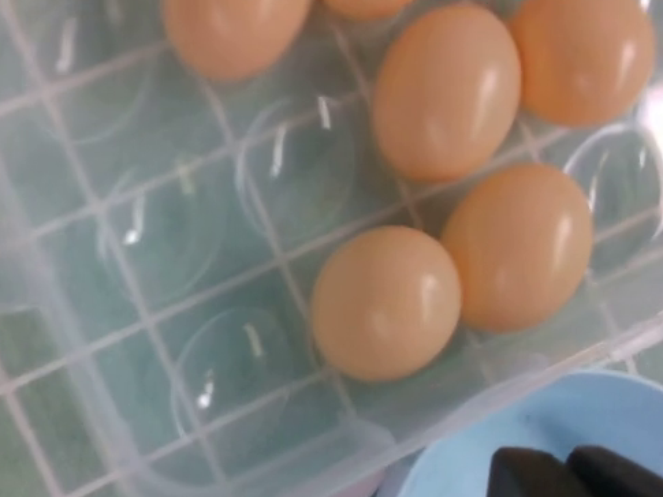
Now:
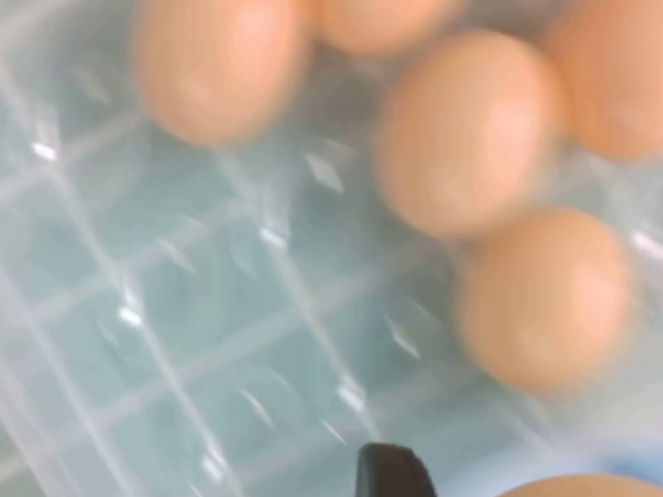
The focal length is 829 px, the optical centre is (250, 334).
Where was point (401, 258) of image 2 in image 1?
[383, 215]
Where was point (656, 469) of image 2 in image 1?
[599, 428]
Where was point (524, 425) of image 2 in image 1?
[485, 382]
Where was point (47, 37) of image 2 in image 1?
out of view
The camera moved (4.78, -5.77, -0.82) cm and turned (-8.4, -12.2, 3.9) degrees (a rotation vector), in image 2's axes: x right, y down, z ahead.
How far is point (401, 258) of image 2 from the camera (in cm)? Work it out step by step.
Match in image 1: (383, 215)
Lens distortion: small
Corrected for the turn = (383, 215) rotated by (8.4, 12.2, -3.9) degrees = (568, 60)
Disparity in y = 60 - 258 = -198 px
Pixels from centre = 60 - 334 = -274 px
Depth = (focal length * move down - pixels from centre * move ahead) / disparity = (829 * (-5.77) - (-274) * (-0.82)) / (-198) = (-4783.33 - 224.68) / (-198) = -5008.01 / (-198) = 25.3 cm
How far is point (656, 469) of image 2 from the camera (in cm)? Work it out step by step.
Match in image 1: (599, 428)
Lens distortion: small
Corrected for the turn = (599, 428) rotated by (8.4, 12.2, -3.9) degrees = (831, 276)
Disparity in y = 276 - 469 = -193 px
Pixels from centre = 276 - 334 = -58 px
Depth = (focal length * move down - pixels from centre * move ahead) / disparity = (829 * (-5.77) - (-58) * (-0.82)) / (-193) = (-4783.33 - 47.56) / (-193) = -4830.89 / (-193) = 25.0 cm
